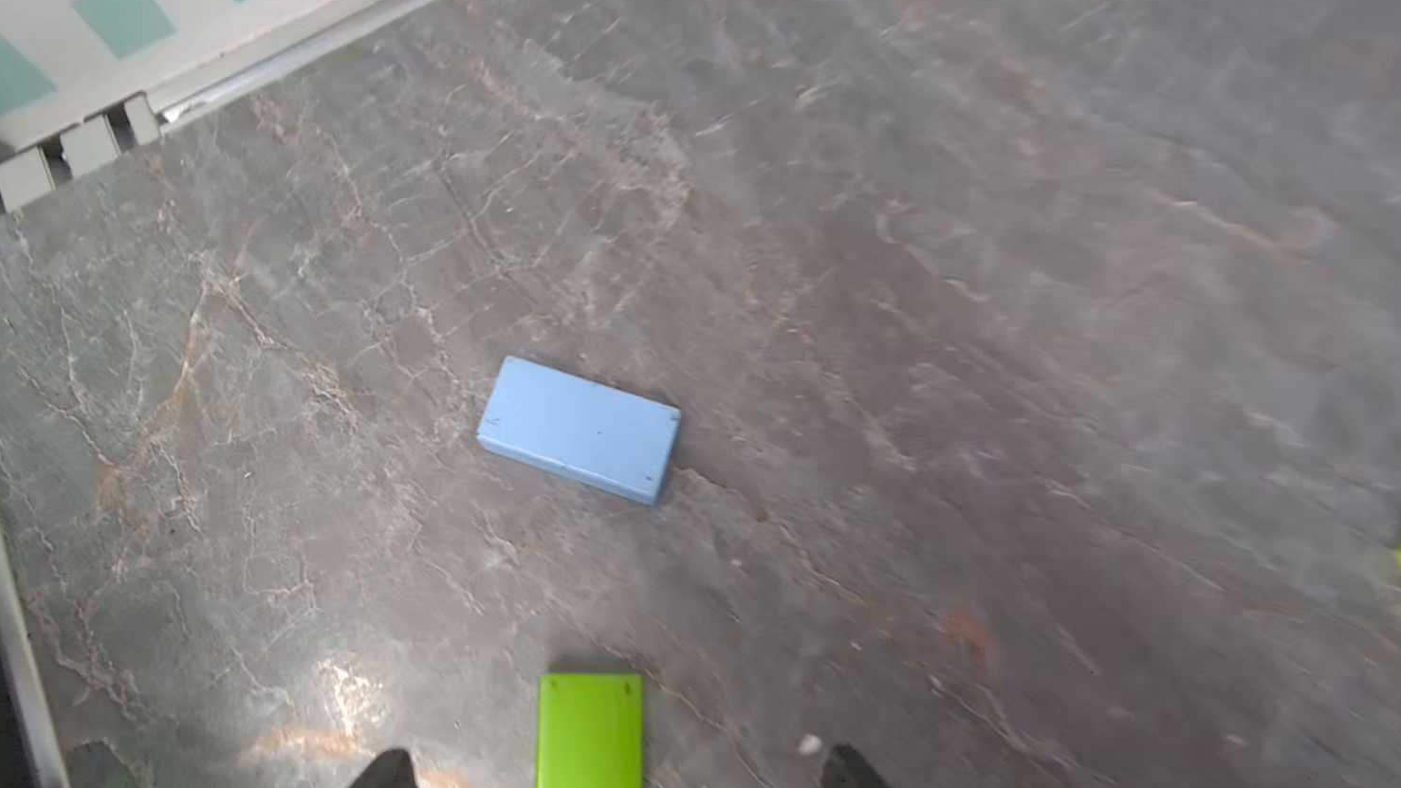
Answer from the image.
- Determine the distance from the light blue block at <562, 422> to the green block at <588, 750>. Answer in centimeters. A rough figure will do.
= 9
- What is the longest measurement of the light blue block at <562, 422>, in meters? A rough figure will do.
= 0.06
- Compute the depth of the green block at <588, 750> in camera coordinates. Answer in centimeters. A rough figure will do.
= 18
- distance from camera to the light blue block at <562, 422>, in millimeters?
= 204
